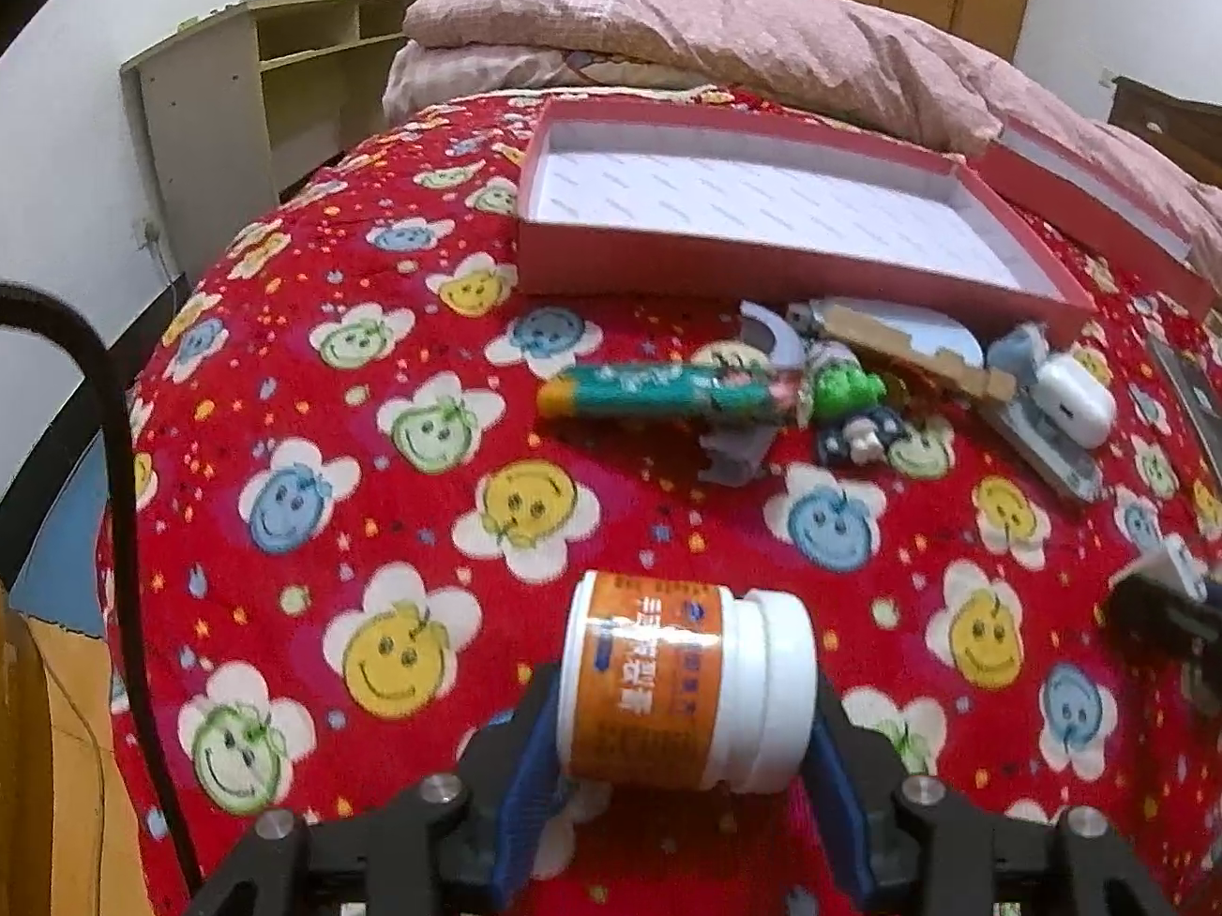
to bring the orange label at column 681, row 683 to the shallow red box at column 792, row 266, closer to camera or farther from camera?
farther
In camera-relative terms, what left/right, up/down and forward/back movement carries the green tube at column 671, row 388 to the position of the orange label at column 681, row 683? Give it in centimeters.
0.2 cm to the right, 6.4 cm down, 6.8 cm back
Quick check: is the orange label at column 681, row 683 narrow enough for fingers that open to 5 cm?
yes
